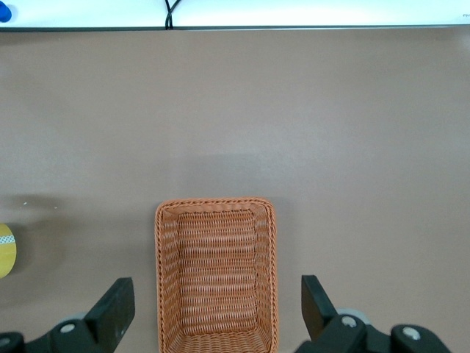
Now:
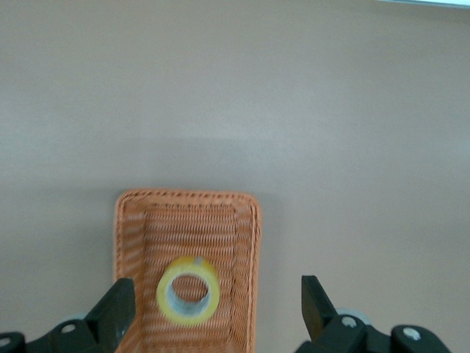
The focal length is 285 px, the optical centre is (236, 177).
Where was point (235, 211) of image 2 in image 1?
[253, 214]
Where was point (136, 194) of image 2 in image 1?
[171, 204]
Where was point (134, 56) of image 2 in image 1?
[162, 94]
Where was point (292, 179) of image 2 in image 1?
[300, 183]
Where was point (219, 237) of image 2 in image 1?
[241, 237]
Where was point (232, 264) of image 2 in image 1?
[254, 260]
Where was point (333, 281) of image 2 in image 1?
[344, 271]
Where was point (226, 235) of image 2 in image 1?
[247, 235]
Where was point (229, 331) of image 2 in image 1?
[255, 320]
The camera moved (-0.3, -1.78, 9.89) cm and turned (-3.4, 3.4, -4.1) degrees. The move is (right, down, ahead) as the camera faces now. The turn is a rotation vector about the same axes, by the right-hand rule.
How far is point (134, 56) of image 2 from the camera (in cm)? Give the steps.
Same point in image 1: (162, 94)
Lens distortion: small
With the camera's turn undone = (162, 94) rotated by (3.4, -3.4, 4.1) degrees = (149, 68)
Shift in x = 149 − 134 = 15 px
Pixels from centre = 149 − 236 = -87 px
Depth = (focal length × move right − pixels from centre × move ahead) ÷ shift = (285 × (-0.3) − (-87) × 9.89) ÷ 15 = (-85.5 − (-860.43)) ÷ 15 = 774.93 ÷ 15 = 51.7 cm
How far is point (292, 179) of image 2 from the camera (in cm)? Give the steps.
Same point in image 1: (300, 183)
Lens distortion: small
With the camera's turn undone = (300, 183) rotated by (3.4, -3.4, 4.1) degrees = (282, 170)
Shift in x = 282 − 292 = -10 px
Pixels from centre = 282 − 236 = 46 px
Depth = (focal length × move right − pixels from centre × move ahead) ÷ shift = (285 × (-0.3) − 46 × 9.89) ÷ (-10) = (-85.5 − 454.94) ÷ (-10) = -540.44 ÷ (-10) = 54.0 cm
